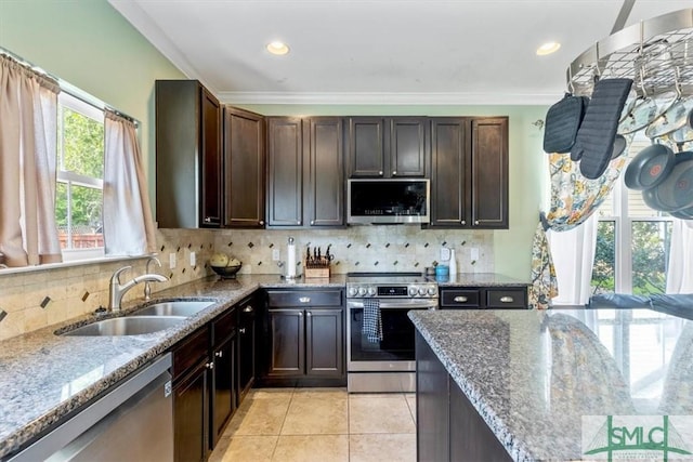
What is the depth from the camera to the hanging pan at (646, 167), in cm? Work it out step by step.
Edge pixels: (668, 146), (629, 188)
Real span across the line of sight ≈ 25.6 cm
Span in the image = √((668 - 629)² + (188 - 146)²) = 57 px
Focal length ≈ 340 px
Distance from the camera = focal length × real span / span in the image = 340 × 25.6 / 57 = 152.7 cm
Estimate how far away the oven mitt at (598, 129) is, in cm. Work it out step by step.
Edge pixels: (618, 78), (585, 178)
Real span across the line of sight ≈ 33.8 cm
Span in the image = √((618 - 585)² + (178 - 78)²) = 105 px
Distance from the camera = focal length × real span / span in the image = 340 × 33.8 / 105 = 109.4 cm
